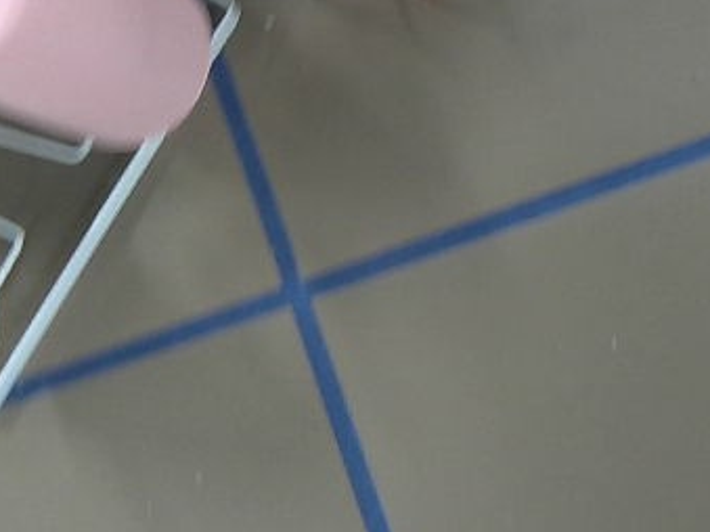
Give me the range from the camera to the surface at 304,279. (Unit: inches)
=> Around 17.4 in
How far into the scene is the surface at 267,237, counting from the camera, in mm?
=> Around 446 mm
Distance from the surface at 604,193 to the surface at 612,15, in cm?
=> Around 8.3 cm
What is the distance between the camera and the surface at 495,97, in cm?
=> Around 44.0 cm
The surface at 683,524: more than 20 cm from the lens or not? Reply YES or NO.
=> YES
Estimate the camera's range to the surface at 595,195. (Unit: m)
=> Around 0.433 m
